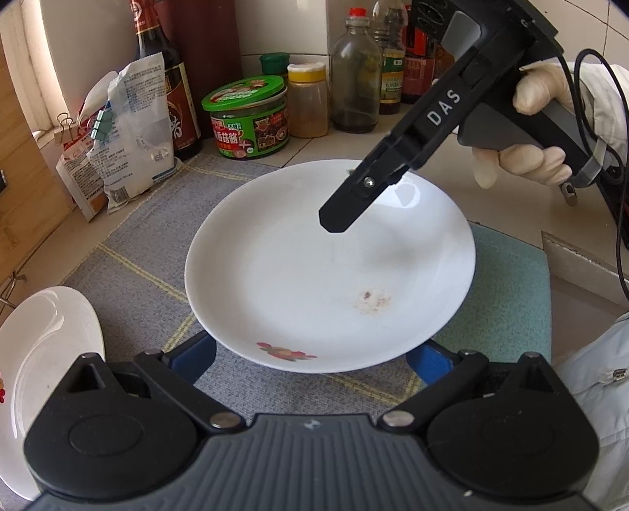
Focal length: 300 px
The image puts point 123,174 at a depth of 276 mm.
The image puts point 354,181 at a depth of 142 mm.
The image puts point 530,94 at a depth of 119 mm.
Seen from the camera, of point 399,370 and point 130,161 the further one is point 130,161.
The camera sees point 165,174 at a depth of 310 mm.
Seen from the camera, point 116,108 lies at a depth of 239 mm.
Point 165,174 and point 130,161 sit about 48 mm from each other.
